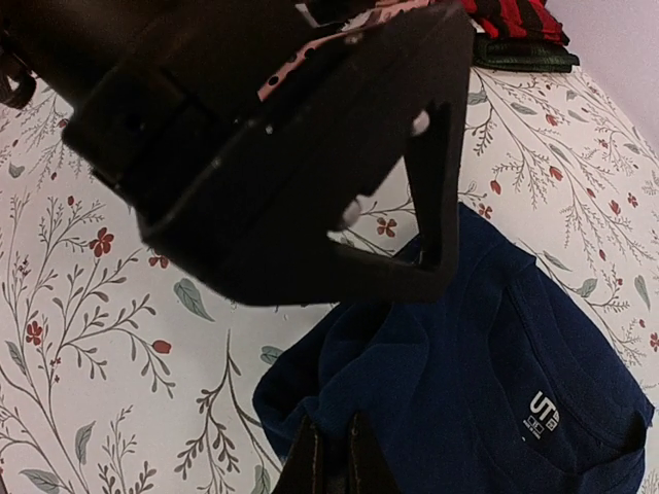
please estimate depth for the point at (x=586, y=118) 0.300 meters
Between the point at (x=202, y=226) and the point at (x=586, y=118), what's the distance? 0.418 meters
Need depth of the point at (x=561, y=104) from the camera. 0.303 meters
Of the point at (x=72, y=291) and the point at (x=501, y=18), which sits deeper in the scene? the point at (x=501, y=18)
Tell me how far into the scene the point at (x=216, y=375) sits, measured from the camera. 0.170 meters
